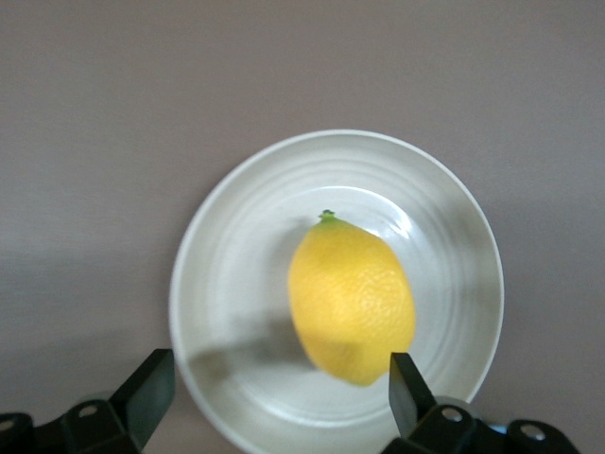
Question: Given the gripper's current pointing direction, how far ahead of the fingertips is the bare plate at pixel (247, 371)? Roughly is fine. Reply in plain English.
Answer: Projected onto the approach axis, the distance from the fingertips to the bare plate at pixel (247, 371) comes to 0.04 m.

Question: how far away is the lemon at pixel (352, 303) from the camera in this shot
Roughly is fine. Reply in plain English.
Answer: In camera coordinates, the lemon at pixel (352, 303) has a depth of 0.17 m.

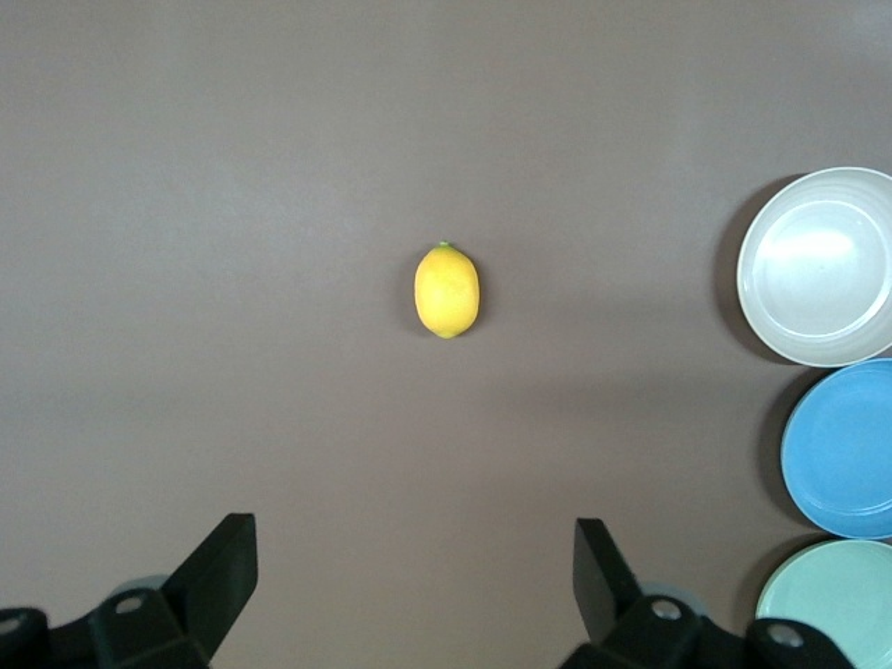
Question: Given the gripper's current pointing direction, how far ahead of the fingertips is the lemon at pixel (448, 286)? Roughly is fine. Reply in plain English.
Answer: Projected onto the approach axis, the distance from the fingertips to the lemon at pixel (448, 286) comes to 0.35 m.

